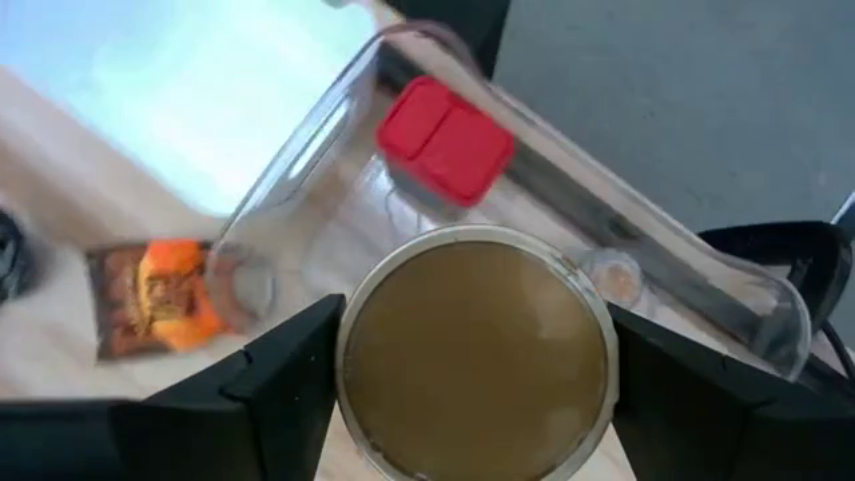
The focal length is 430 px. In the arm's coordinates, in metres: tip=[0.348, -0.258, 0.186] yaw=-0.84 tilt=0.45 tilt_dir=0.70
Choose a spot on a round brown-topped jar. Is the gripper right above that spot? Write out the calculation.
Round brown-topped jar: pixel (474, 350)
Where the gripper would land: (470, 317)
Error right in the image ≈ -0.001 m
Error up in the image ≈ -0.004 m
Image right, in the arm's axes = (cos(yaw), sin(yaw)) = (cos(-0.84), sin(-0.84)) = (0.667, -0.745)
Image up, in the arm's axes = (-sin(yaw), cos(yaw)) = (0.745, 0.667)
Move = error right × image right + error up × image up = -0.001 × (0.667, -0.745) + (-0.004) × (0.745, 0.667) = (-0.004, -0.002) m
New position = tip + move = (0.348, -0.258) + (-0.004, -0.002) = (0.344, -0.260) m
Length of the move = √((-0.004)² + (-0.002)²) = 0.004 m
Lined up (within 0.02 m)? 0.004 < 0.02, so yes
